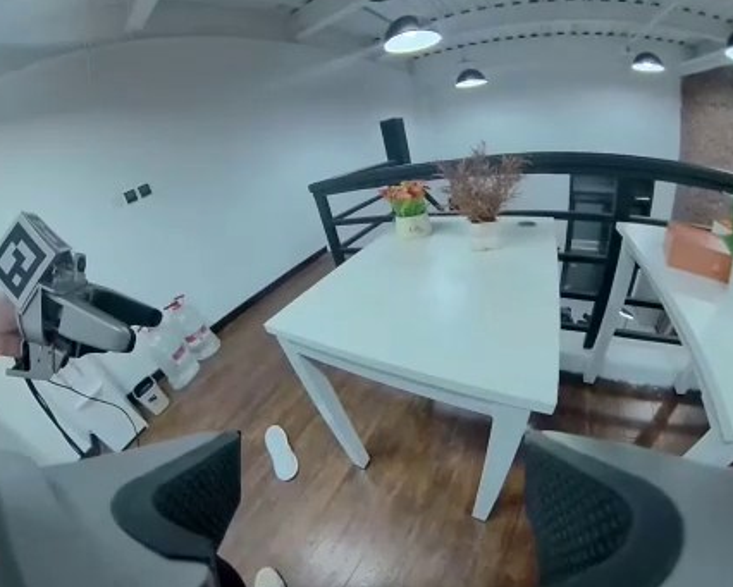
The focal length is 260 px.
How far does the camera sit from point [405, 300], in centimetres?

The camera is 56.1 cm from point [405, 300].

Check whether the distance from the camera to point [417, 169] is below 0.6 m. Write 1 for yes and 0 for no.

0

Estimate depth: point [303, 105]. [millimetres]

Close to 2886 mm.

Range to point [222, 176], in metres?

About 2.271 m from the camera.

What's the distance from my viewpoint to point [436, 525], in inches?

It's 27.5 in away.

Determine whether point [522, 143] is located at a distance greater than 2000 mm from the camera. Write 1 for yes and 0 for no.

1

